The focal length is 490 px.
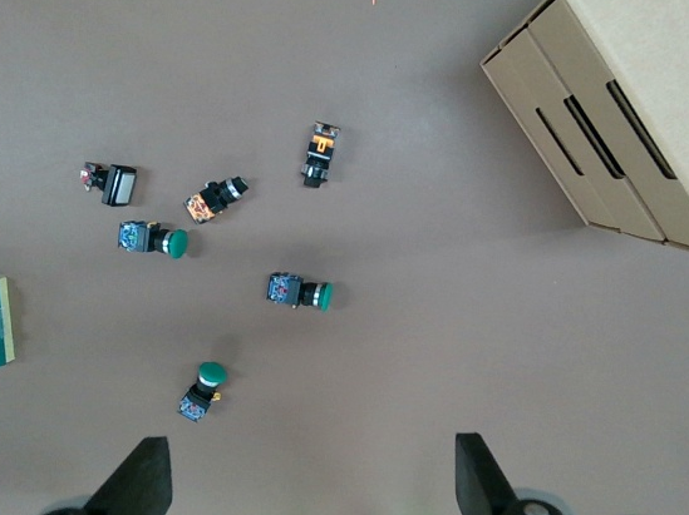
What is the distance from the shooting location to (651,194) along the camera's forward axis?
0.40 metres

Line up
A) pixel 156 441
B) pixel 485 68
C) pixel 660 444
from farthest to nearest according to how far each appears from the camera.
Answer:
pixel 660 444, pixel 485 68, pixel 156 441

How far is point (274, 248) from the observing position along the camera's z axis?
62.7 cm

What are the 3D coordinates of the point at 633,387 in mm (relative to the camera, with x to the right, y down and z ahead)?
(386, 175, 639)

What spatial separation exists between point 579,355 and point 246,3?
1.993 feet

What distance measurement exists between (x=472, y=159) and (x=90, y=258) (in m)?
0.51

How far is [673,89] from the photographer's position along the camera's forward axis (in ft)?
1.10

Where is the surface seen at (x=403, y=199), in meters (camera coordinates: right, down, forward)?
(0.074, -0.072, 0.608)

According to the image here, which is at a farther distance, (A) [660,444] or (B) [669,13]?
(A) [660,444]

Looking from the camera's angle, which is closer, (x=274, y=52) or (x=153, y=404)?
(x=274, y=52)

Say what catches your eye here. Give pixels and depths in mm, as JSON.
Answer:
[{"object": "table", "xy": [311, 455], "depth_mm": 680}]

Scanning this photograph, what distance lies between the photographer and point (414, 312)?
634 millimetres

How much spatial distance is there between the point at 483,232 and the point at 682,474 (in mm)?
444

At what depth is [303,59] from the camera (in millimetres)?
583

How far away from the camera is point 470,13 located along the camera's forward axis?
22.23 inches

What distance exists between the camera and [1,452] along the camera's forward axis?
70.1 centimetres

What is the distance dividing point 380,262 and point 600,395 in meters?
0.35

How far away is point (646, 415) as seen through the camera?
64.5cm
